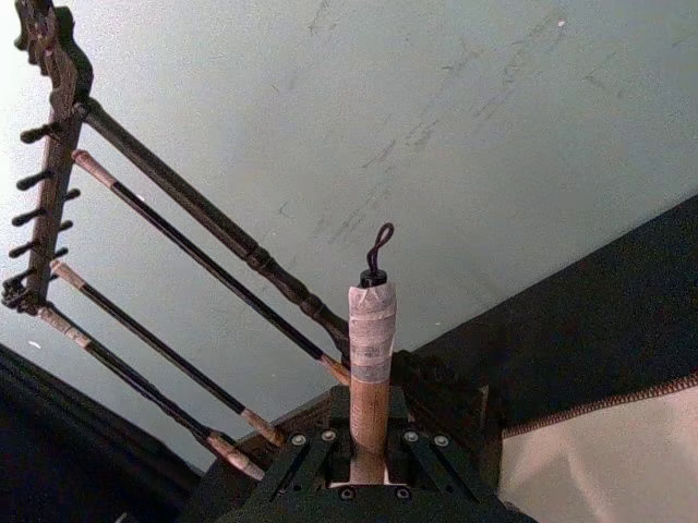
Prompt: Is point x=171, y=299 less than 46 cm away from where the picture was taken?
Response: no

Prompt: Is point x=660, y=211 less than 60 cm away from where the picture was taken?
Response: yes

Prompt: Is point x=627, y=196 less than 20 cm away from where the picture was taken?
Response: no

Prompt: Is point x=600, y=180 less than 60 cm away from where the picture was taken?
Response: yes

